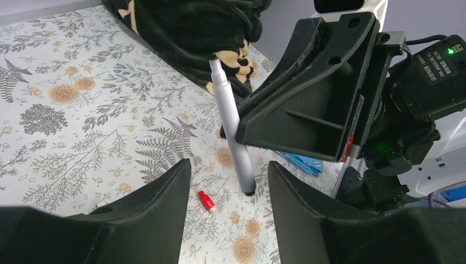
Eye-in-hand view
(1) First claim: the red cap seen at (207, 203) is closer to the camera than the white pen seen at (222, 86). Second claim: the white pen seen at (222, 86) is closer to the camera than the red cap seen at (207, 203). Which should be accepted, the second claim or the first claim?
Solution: the second claim
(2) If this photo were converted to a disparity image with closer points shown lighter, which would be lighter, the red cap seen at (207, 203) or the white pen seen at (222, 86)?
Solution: the white pen
